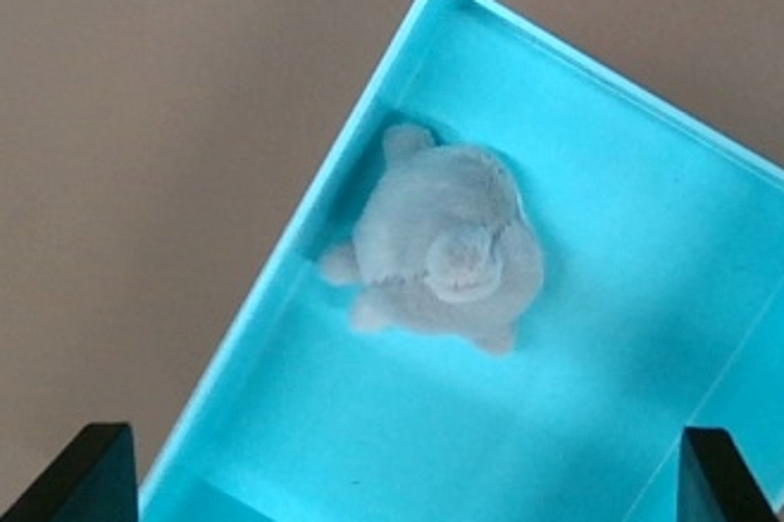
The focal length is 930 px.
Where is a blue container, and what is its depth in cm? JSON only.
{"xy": [392, 513], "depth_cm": 51.0}
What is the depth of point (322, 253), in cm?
47.5
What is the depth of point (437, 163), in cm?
42.5
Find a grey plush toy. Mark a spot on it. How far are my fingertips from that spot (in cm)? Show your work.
Where the fingertips would meet: pixel (407, 481), depth ~ 16.4 cm
Grey plush toy: pixel (444, 258), depth ~ 39.6 cm
Forward = object depth - fingertip depth = 39.6 - 16.4 = 23.2 cm
Right of the fingertips ~ 0.2 cm
Down from the fingertips ~ -0.8 cm
Distance = sqrt(forward**2 + right**2 + down**2) = sqrt(23.2**2 + 0.2**2 + (-0.8)**2) = 23.2 cm
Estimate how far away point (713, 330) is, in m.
0.49
